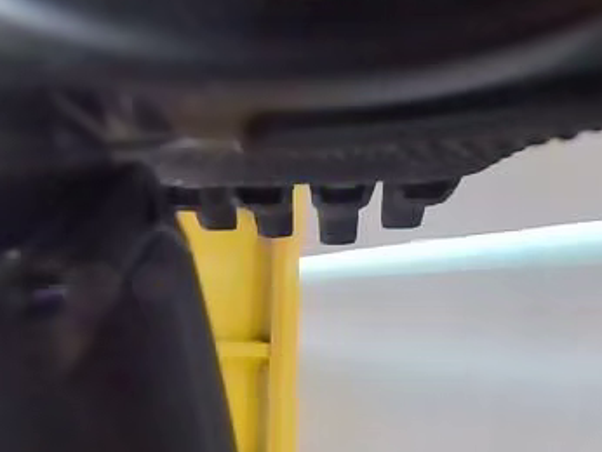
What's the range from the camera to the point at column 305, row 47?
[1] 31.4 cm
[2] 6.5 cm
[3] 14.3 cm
[2] 6.5 cm
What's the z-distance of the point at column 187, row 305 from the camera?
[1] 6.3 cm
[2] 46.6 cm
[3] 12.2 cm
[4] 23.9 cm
[1] 6.3 cm
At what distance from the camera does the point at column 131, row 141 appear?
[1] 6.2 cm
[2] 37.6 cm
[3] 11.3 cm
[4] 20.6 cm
[1] 6.2 cm
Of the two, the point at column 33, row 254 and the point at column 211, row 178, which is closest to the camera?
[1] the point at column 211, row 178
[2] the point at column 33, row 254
[2] the point at column 33, row 254
